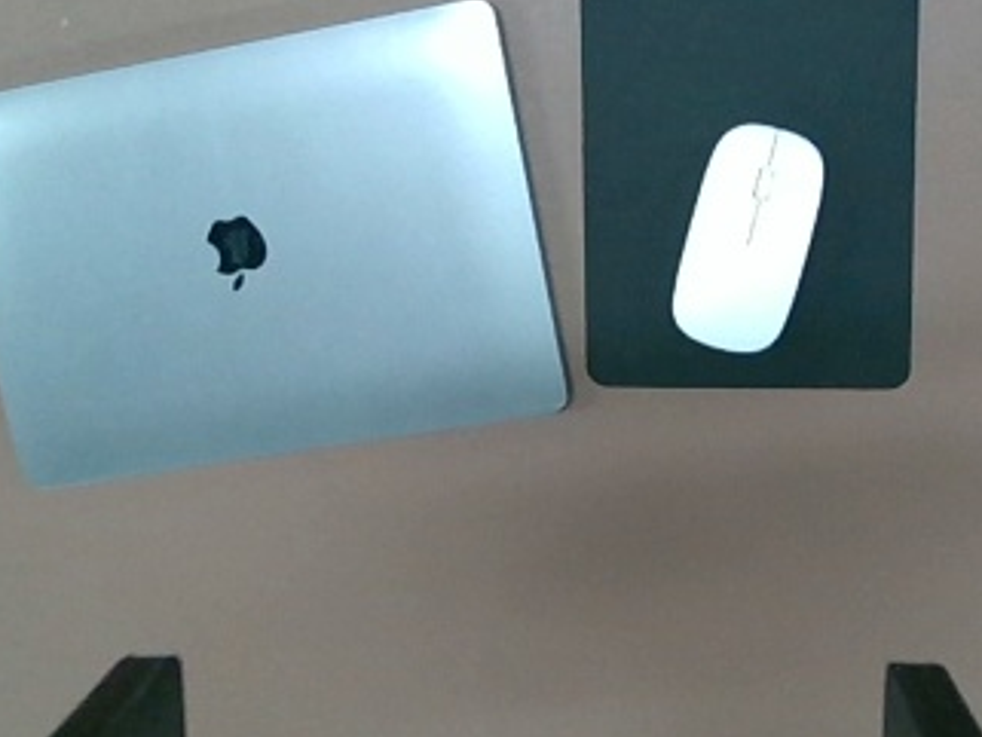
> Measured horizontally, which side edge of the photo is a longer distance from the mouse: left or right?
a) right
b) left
b
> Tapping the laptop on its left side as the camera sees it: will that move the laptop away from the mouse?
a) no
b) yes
a
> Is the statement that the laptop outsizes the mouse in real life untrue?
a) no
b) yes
a
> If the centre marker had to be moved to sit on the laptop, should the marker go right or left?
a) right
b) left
b
